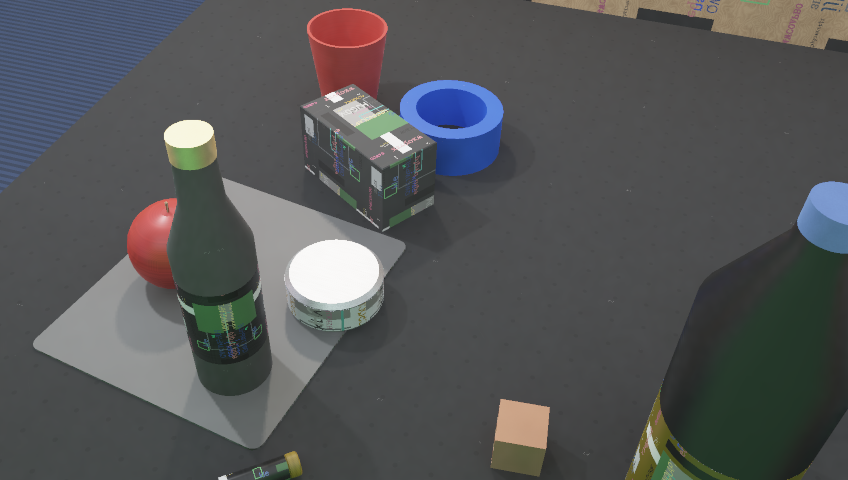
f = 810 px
What distance is the block seen at 520,437 from the camera at in centimetres? Number only.
Answer:
58.0
Which is the far one, the surface at 431,162 or the surface at 386,362?
Answer:
surface at 431,162
How far away does the surface at 490,58 sit from the point where this was shot in centimetres? Number only.
Answer:
103.3
